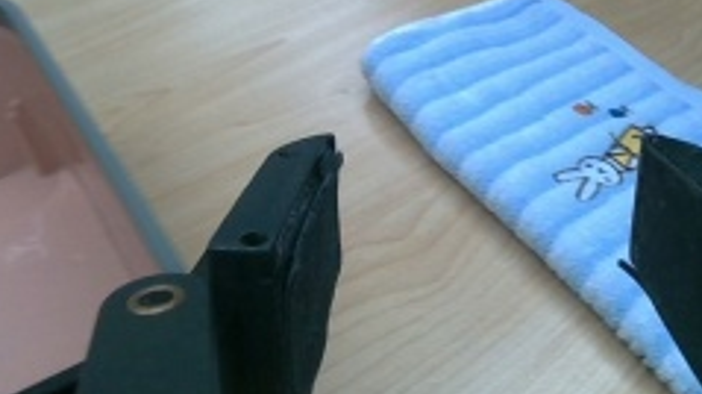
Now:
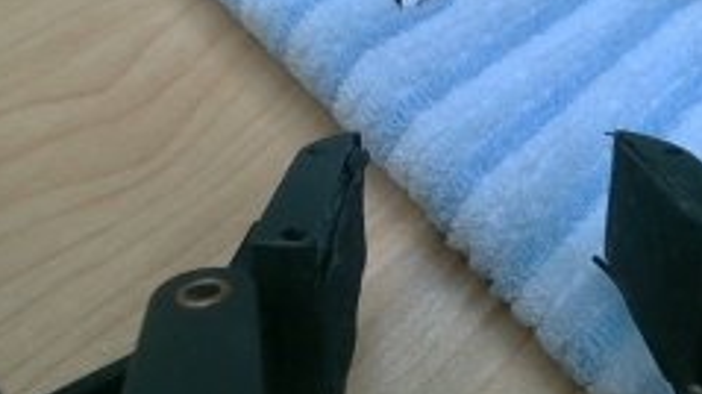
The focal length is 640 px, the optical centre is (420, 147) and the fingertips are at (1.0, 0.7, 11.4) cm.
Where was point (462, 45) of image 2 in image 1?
[618, 224]
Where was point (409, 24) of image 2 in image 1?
[587, 211]
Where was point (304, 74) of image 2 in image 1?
[527, 237]
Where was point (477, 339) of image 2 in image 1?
out of view
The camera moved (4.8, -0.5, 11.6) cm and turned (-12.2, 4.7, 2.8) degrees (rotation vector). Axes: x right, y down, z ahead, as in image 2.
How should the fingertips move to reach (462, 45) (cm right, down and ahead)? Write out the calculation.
Match in image 1: (618, 224)
Lens distortion: small
With the camera's turn undone = (618, 224) rotated by (12.2, -4.7, -2.8) degrees = (562, 79)
Parallax in x = 562 - 462 = 100 px
Pixels from centre = 562 - 420 = 142 px
Depth = (focal length * move right - pixels from centre * move ahead) / parallax = (640 * 4.8 - 142 * 11.6) / 100 = (3072 - 1647.2) / 100 = 1424.8 / 100 = 14.2 cm
Right of the camera = (x - centre x) * depth / focal length = (462 - 420) * 14.2 / 640 = 0.9 cm
Down from the camera = (y - centre y) * depth / focal length = (45 - 147) * 14.2 / 640 = -2.3 cm
Offset = (right, down, depth) - fingertips = (0.9, -2.3, 14.2) - (1.0, 0.7, 11.4) = (-0.1, -3.0, 2.8) cm
Would closing now pinch that exact spot? no
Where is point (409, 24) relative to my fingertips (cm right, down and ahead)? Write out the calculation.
Match in image 1: (587, 211)
Lens distortion: small
With the camera's turn undone = (587, 211) rotated by (12.2, -4.7, -2.8) degrees = (532, 67)
Parallax in x = 532 - 409 = 123 px
Pixels from centre = 532 - 420 = 112 px
Depth = (focal length * move right - pixels from centre * move ahead) / parallax = (640 * 4.8 - 112 * 11.6) / 123 = (3072 - 1299.2) / 123 = 1772.8 / 123 = 14.4 cm
Right of the camera = (x - centre x) * depth / focal length = (409 - 420) * 14.4 / 640 = -0.2 cm
Down from the camera = (y - centre y) * depth / focal length = (24 - 147) * 14.4 / 640 = -2.8 cm
Offset = (right, down, depth) - fingertips = (-0.2, -2.8, 14.4) - (1.0, 0.7, 11.4) = (-1.2, -3.5, 3.0) cm
Would closing now pinch that exact spot? no
